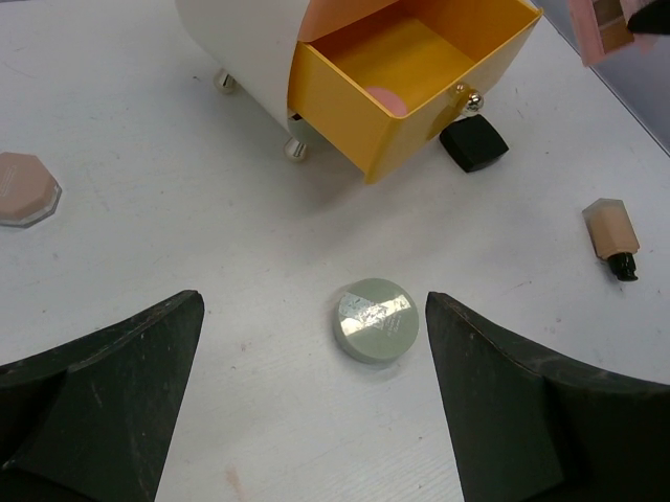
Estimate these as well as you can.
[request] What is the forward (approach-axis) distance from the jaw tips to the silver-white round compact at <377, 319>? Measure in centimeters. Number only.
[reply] 10.9
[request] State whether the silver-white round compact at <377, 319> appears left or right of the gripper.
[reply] right
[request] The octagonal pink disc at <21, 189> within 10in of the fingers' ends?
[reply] no
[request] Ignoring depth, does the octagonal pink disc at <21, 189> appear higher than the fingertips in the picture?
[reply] yes
